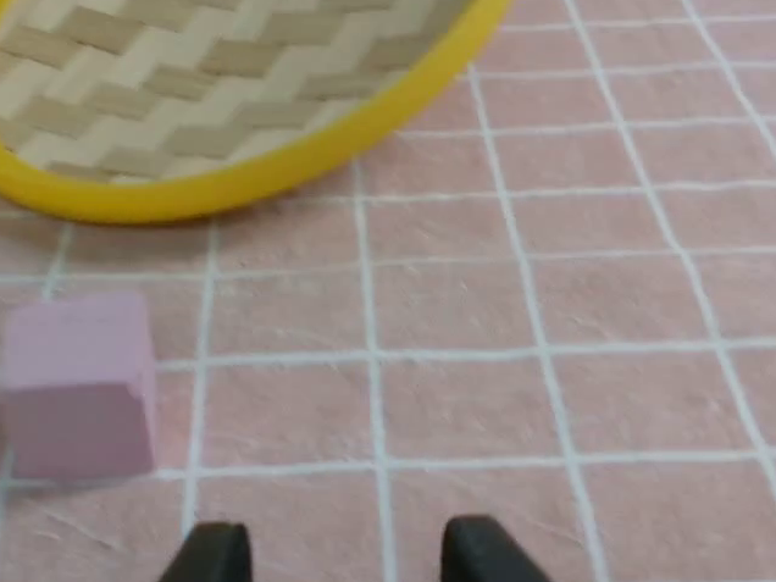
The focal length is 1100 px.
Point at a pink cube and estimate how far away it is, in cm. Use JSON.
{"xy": [79, 384], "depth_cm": 25.5}
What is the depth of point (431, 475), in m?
0.271
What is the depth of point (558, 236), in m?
0.339
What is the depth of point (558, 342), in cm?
30.4
